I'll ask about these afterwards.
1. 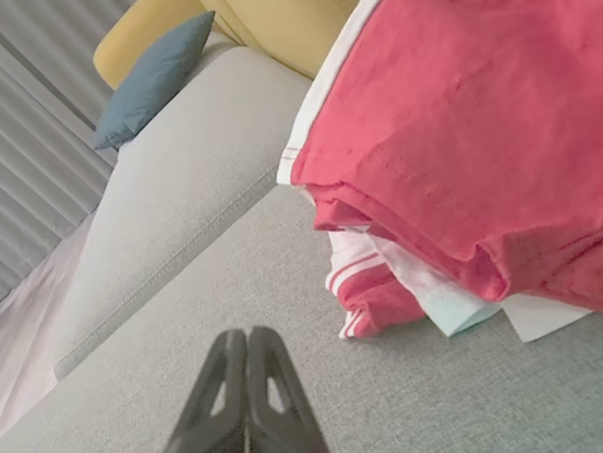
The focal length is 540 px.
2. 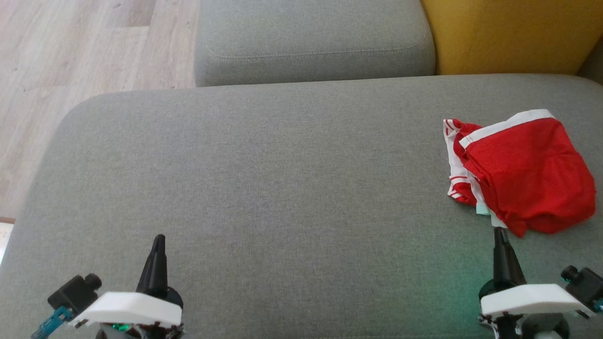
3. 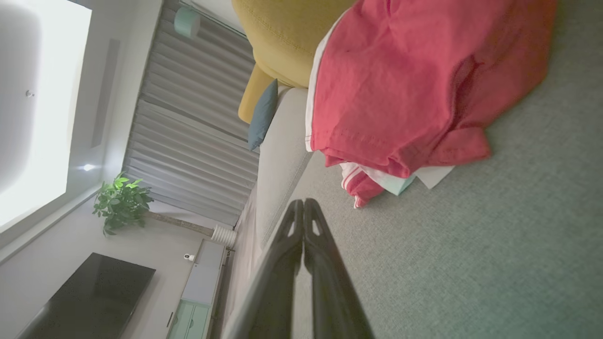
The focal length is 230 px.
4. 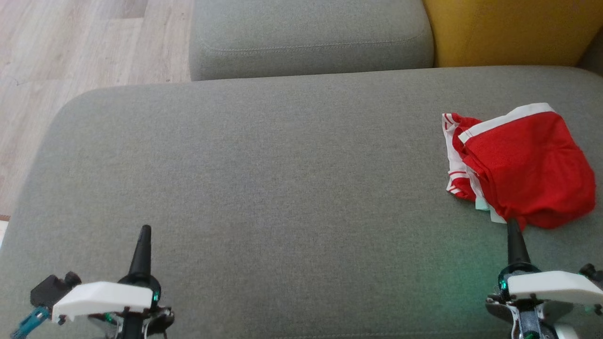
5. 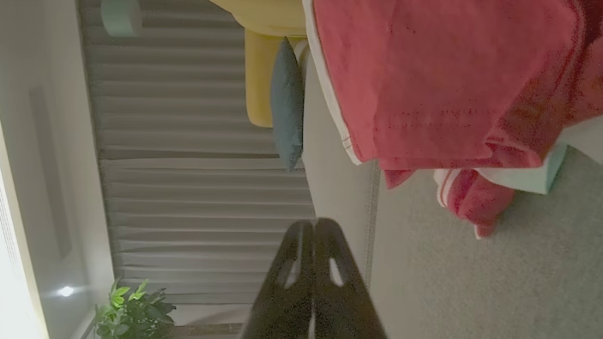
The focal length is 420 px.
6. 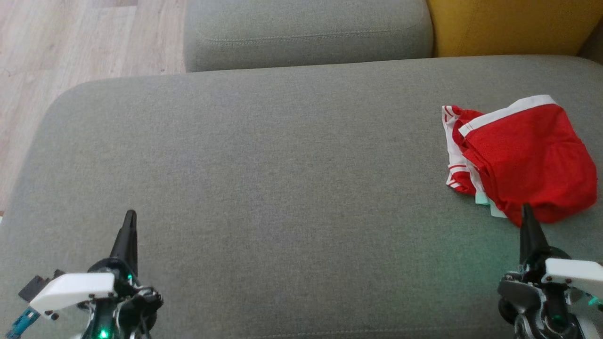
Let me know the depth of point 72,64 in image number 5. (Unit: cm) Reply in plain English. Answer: Somewhere near 373.1 centimetres.
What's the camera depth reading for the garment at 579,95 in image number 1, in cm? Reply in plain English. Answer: Its depth is about 19.5 centimetres.
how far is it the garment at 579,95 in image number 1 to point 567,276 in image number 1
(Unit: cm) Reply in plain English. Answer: Somewhere around 6.3 centimetres.
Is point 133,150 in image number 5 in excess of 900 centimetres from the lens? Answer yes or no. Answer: No.
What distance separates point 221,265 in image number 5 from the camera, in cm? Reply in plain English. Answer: It's 437.5 centimetres away.
